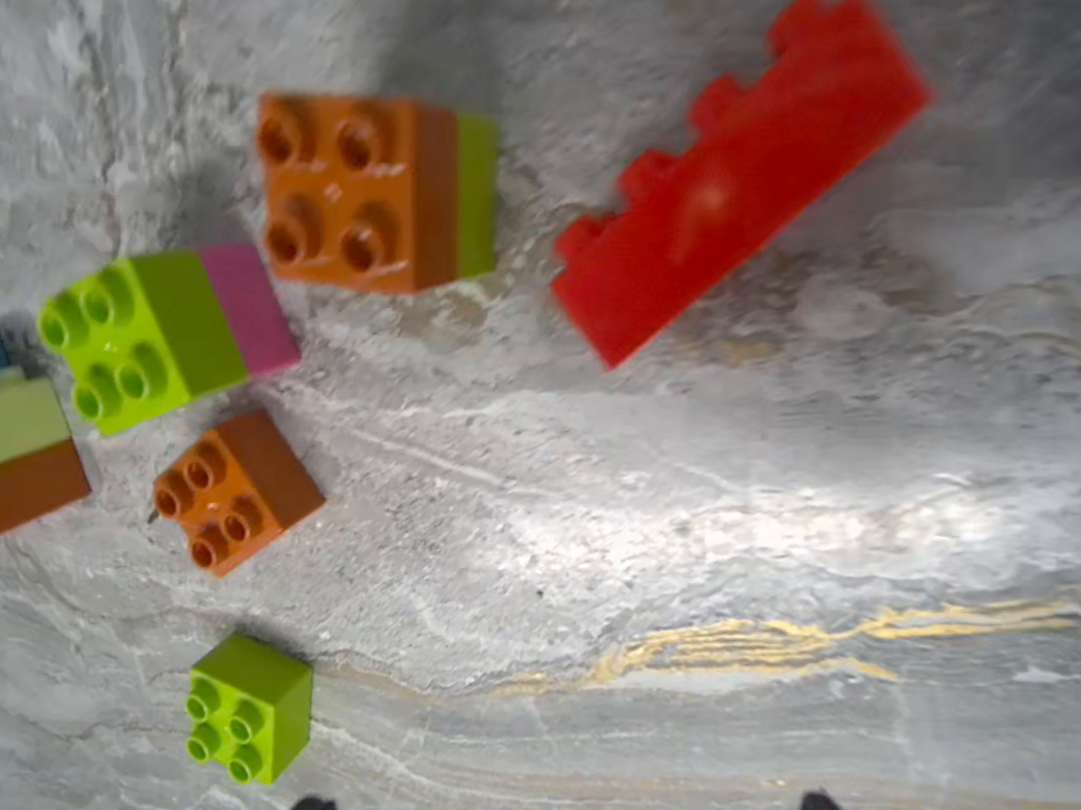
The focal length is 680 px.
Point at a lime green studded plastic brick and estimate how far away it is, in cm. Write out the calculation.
Location: (133, 324)
Edges: (69, 366), (220, 304)
Size in pixels = sqrt((220 - 69)^2 + (366 - 304)^2) = 163 px
True size: about 3.7 cm
Depth = focal length * true size / size in pixels = 680 * 3.7 / 163 = 15.4 cm
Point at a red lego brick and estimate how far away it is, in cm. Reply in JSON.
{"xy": [784, 134], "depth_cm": 10.6}
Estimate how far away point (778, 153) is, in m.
0.107
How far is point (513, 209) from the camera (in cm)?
15.7
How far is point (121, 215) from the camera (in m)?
0.193
